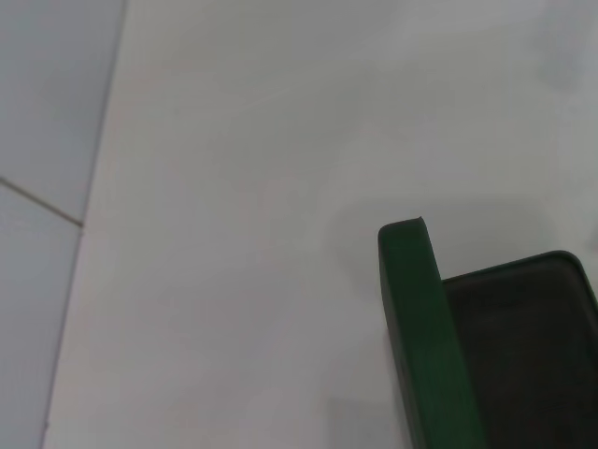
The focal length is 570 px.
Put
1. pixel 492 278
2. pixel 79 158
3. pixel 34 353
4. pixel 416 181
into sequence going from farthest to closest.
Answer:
pixel 79 158 → pixel 34 353 → pixel 416 181 → pixel 492 278

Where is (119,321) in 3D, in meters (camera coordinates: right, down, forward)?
(-0.108, 0.059, 0.358)

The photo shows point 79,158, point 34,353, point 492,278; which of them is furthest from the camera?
point 79,158

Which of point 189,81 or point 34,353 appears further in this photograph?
point 189,81

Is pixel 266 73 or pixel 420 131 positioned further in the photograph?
pixel 266 73

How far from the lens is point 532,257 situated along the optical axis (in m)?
0.255

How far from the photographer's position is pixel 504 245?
264 mm

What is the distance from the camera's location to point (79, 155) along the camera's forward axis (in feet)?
1.382

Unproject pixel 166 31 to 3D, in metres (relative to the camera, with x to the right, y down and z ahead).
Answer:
(-0.103, -0.160, 0.469)

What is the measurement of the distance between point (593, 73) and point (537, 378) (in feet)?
0.496

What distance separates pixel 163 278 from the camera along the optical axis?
35.6 cm

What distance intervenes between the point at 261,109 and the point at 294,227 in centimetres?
9.8

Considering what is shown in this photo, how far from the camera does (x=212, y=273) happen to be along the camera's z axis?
33.9cm

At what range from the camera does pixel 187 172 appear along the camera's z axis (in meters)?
0.387

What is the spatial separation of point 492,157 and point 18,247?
11.20 inches

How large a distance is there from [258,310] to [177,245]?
81 millimetres

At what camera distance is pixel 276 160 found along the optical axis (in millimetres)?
355

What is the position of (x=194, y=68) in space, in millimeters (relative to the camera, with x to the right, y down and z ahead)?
(-74, -120, 432)

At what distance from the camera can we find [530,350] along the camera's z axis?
24.0cm

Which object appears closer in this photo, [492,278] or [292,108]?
[492,278]

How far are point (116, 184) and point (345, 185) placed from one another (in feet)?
0.604

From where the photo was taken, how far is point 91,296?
377mm

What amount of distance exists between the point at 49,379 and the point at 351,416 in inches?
7.95
